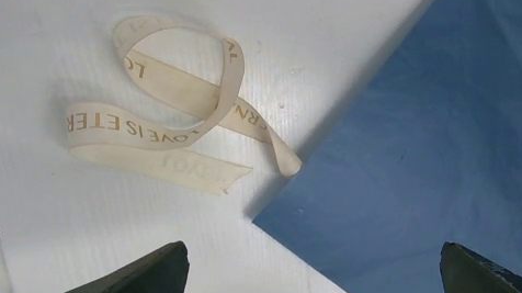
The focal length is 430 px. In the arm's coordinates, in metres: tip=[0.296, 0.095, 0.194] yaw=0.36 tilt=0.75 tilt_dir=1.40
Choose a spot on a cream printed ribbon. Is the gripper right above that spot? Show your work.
Cream printed ribbon: pixel (106, 135)
Spot straight below the gripper: (209, 171)
Offset right in the picture ≈ -0.062 m
Offset up in the picture ≈ 0.032 m
Picture right, in the arm's axes = (cos(yaw), sin(yaw)) = (cos(0.36), sin(0.36)) = (0.936, 0.352)
Picture up, in the arm's axes = (-sin(yaw), cos(yaw)) = (-0.352, 0.936)
Move = offset right · picture right + offset up · picture up = -0.062 · (0.936, 0.352) + 0.032 · (-0.352, 0.936) = (-0.069, 0.008) m
New position = tip + move = (0.296, 0.095) + (-0.069, 0.008) = (0.227, 0.103) m
Distance to move = √((-0.069)² + 0.008²) = 0.069 m
Lined up (within 0.02 m)? 0.069 ≥ 0.02, so no
